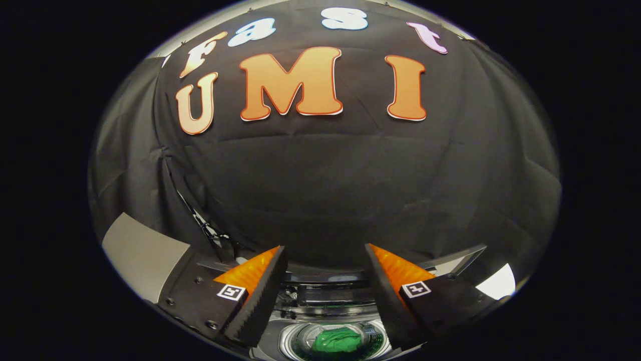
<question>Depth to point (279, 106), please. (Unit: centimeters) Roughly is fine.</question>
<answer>51 centimeters</answer>
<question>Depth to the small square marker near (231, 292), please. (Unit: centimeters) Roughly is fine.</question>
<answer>6 centimeters</answer>
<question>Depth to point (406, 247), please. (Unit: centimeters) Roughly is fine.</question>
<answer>82 centimeters</answer>
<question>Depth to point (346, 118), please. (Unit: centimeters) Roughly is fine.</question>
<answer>52 centimeters</answer>
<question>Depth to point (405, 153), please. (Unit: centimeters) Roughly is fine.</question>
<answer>56 centimeters</answer>
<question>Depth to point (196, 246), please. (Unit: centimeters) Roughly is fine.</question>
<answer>82 centimeters</answer>
